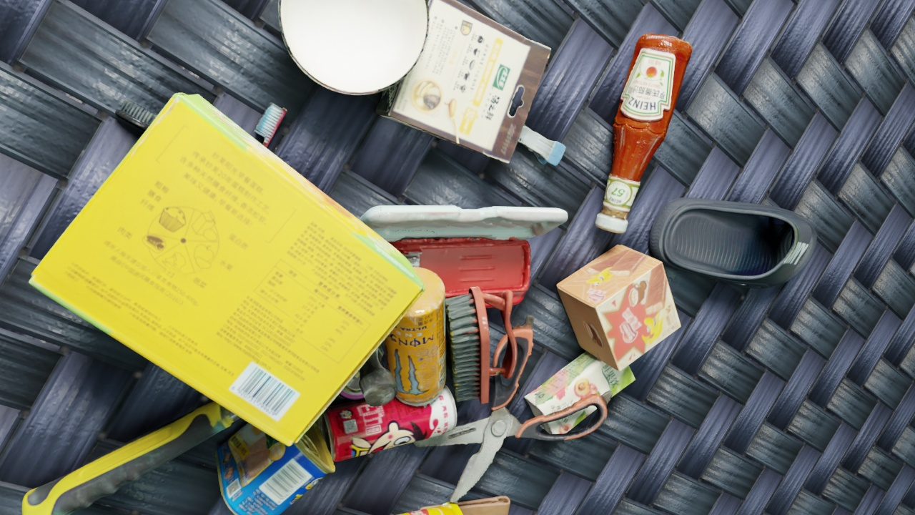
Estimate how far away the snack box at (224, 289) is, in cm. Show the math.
Opposite edges: (101, 184), (351, 376)
Real span: about 22.5 cm
Span in pixels = sqrt((351 - 101)^2 + (376 - 184)^2) = 315 px
Focal length: about 660 px
Depth = focal length * real span / span in pixels = 660 * 22.5 / 315 = 47.1 cm
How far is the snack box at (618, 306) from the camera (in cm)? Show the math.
Opposite edges: (575, 335), (666, 275)
Real span: about 12.3 cm
Span in pixels = sqrt((666 - 575)^2 + (335 - 275)^2) = 109 px
Depth = focal length * real span / span in pixels = 660 * 12.3 / 109 = 74.5 cm
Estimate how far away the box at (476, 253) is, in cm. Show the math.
Opposite edges: (359, 218), (564, 222)
Real span: about 19.8 cm
Span in pixels = sqrt((564 - 359)^2 + (222 - 218)^2) = 205 px
Depth = focal length * real span / span in pixels = 660 * 19.8 / 205 = 63.7 cm
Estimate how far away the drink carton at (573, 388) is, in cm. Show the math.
Opposite edges: (545, 430), (629, 367)
Real span: about 12.3 cm
Span in pixels = sqrt((629 - 545)^2 + (430 - 367)^2) = 105 px
Depth = focal length * real span / span in pixels = 660 * 12.3 / 105 = 77.3 cm
